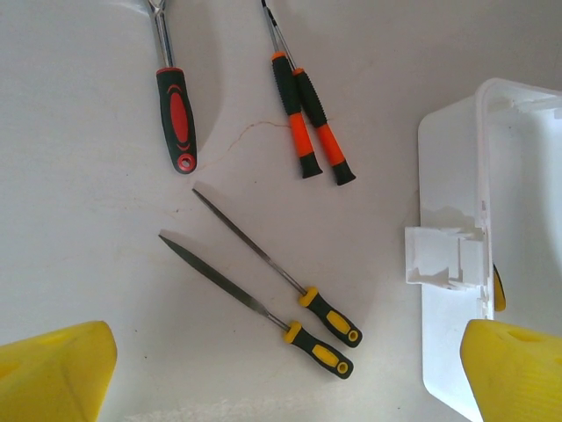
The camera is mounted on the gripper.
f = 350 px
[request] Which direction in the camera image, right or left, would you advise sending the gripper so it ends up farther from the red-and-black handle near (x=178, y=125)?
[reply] Right.
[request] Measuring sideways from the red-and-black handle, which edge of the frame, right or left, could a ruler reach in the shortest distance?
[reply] Left.
